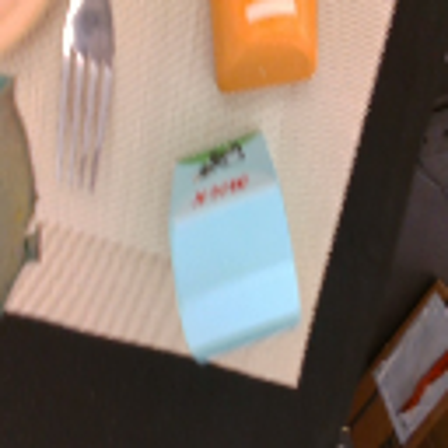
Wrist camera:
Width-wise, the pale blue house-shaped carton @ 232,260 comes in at 5.4 cm.
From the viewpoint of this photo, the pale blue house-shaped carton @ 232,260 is 19.7 cm away.
